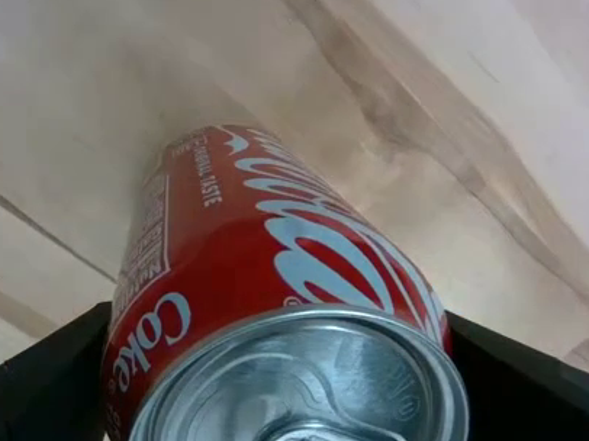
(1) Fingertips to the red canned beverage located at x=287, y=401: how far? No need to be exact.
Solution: It's 4 cm.
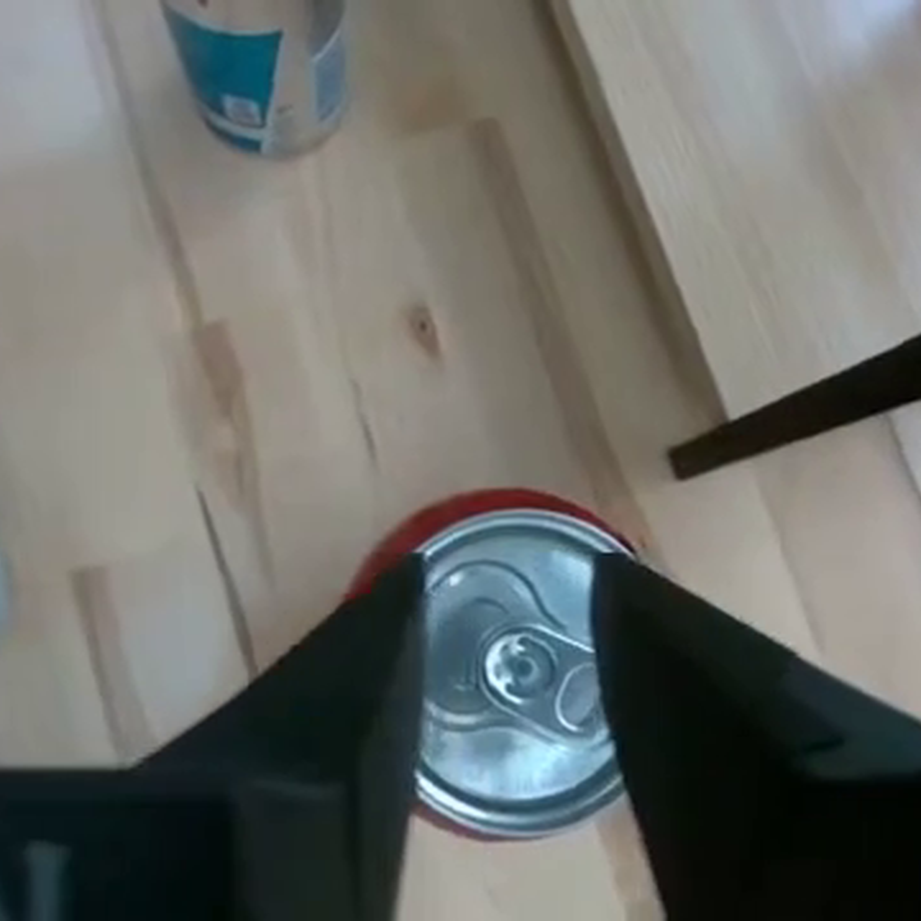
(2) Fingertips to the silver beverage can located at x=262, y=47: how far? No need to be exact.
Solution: It's 18 cm.
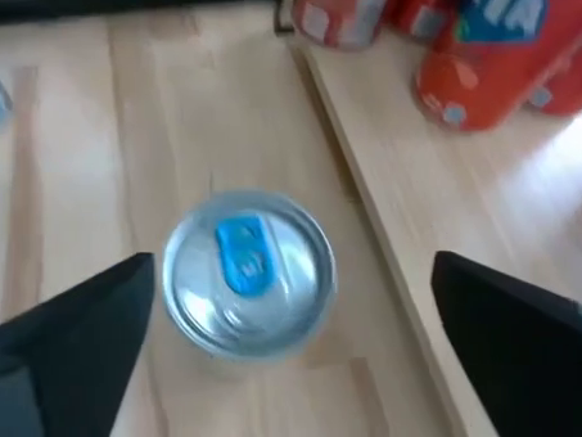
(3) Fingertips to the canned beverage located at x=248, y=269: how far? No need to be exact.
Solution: It's 2 cm.
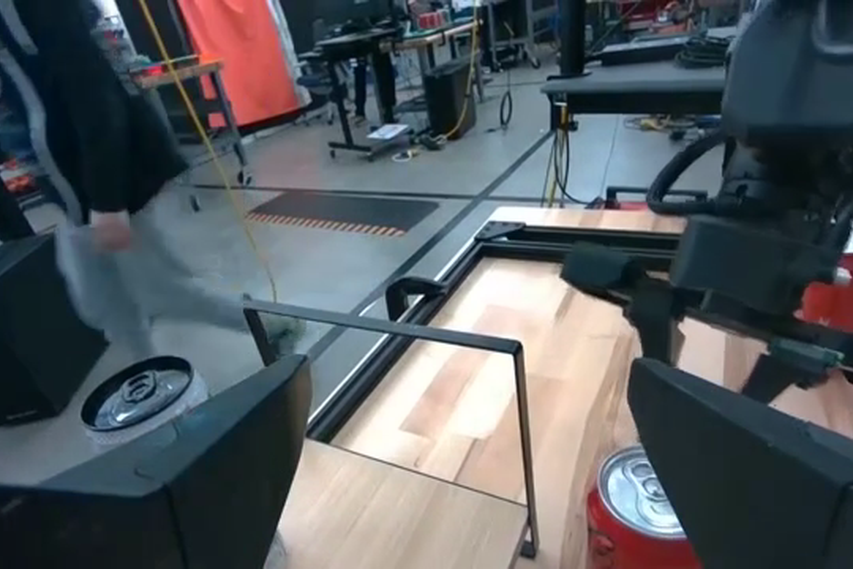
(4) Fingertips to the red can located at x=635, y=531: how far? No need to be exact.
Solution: It's 23 cm.
